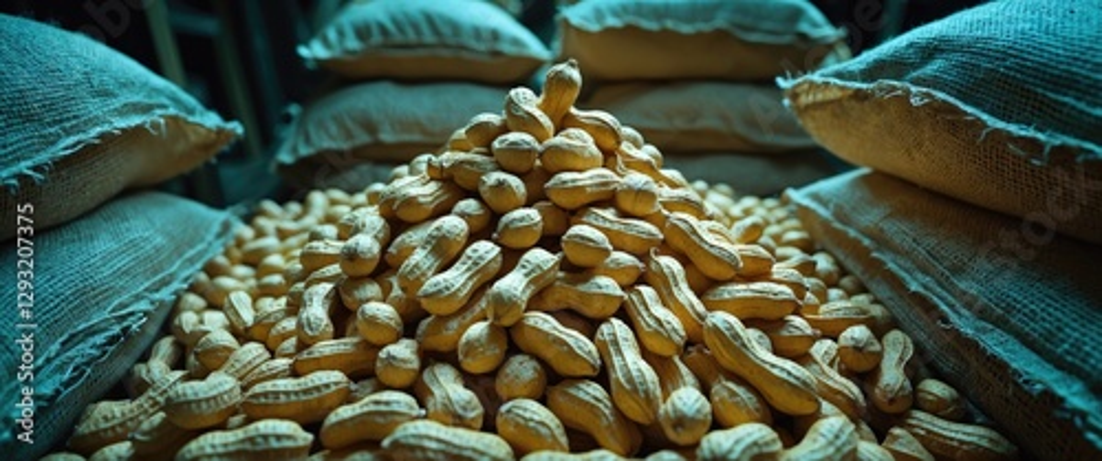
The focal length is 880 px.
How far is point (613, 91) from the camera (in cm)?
121.0
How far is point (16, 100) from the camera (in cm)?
71.7
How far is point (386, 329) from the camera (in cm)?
66.1
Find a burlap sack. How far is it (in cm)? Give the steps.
Pixel: (706, 115)
Edge pixels: (578, 104), (814, 140)
Span in pixels = sqrt((814 - 578)^2 + (140 - 104)^2) = 239 px
Physical span ≈ 31.2 cm
Distance = focal length * physical span / span in pixels = 880 * 31.2 / 239 = 114.9 cm
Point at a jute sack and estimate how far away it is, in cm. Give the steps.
Pixel: (375, 129)
Edge pixels: (276, 162), (505, 89)
Span in pixels = sqrt((505 - 276)^2 + (162 - 89)^2) = 240 px
Physical span ≈ 31.8 cm
Distance = focal length * physical span / span in pixels = 880 * 31.8 / 240 = 116.6 cm
